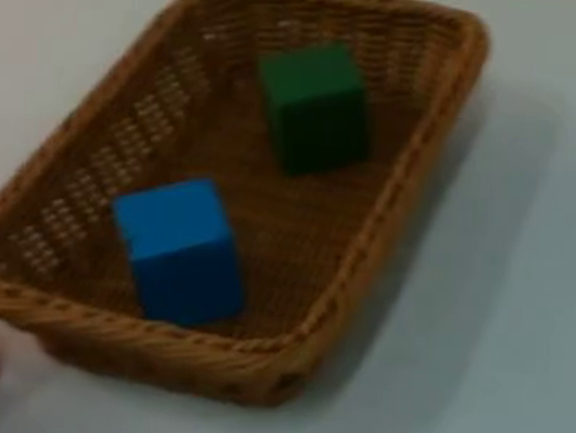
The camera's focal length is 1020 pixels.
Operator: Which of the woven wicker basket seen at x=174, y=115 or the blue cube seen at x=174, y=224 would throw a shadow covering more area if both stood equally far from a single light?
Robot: The woven wicker basket
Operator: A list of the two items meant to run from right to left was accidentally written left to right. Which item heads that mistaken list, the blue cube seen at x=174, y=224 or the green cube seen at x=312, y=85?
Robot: The blue cube
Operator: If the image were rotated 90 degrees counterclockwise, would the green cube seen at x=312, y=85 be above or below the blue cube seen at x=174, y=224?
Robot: Above
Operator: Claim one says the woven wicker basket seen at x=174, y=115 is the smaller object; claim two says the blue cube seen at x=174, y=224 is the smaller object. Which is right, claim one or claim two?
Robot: Claim two
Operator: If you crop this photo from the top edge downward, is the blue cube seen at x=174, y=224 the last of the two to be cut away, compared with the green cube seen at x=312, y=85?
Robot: Yes
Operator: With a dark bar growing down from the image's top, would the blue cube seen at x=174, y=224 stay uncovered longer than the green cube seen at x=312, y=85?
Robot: Yes
